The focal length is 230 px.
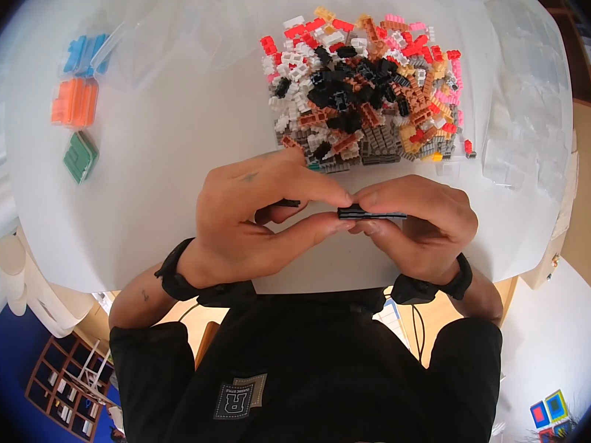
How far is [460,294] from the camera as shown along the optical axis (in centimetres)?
18.0

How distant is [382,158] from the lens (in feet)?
0.597

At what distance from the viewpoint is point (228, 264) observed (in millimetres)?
137

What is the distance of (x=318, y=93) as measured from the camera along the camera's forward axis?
13.2 cm

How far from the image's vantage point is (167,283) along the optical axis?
170 mm

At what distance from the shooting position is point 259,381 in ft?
0.667

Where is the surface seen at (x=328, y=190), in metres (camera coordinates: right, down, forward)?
(0.016, -0.015, 0.112)

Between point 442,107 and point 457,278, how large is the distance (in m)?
0.163

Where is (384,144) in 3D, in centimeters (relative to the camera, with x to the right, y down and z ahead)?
(7.5, -6.5, 17.2)

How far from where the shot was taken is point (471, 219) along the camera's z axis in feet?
0.376

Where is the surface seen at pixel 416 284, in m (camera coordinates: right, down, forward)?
(0.128, 0.067, 0.209)

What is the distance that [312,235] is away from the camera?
0.134m

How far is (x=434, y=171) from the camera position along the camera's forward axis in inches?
7.78
